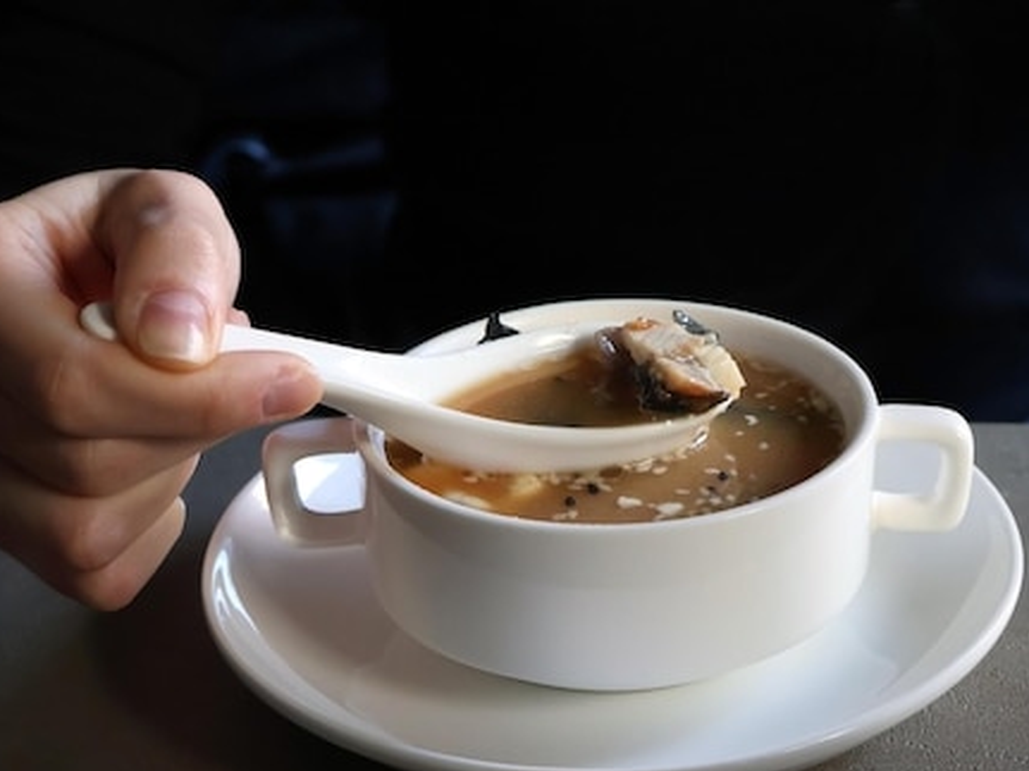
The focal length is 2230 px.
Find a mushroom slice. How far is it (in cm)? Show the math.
Position in the image: (676, 366)
Opposite edges: (607, 332), (736, 395)
Apparent span = √((736 - 607)² + (395 - 332)²) = 144 px
Physical span ≈ 3.1 cm
Depth = focal length · physical span / apparent span = 2230 · 3.1 / 144 = 48.0 cm
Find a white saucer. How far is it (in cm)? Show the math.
Position in the image: (605, 731)
Opposite edges: (239, 667), (991, 645)
Apparent span = √((991 - 239)² + (667 - 645)²) = 752 px
Physical span ≈ 15.4 cm
Depth = focal length · physical span / apparent span = 2230 · 15.4 / 752 = 45.7 cm
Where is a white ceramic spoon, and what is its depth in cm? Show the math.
Position in the image: (445, 375)
Opposite edges: (82, 318), (684, 447)
Apparent span = √((684 - 82)² + (447 - 318)²) = 616 px
Physical span ≈ 12.8 cm
Depth = focal length · physical span / apparent span = 2230 · 12.8 / 616 = 46.3 cm
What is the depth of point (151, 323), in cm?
43.1
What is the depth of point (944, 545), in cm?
50.3
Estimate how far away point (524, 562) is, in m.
0.431
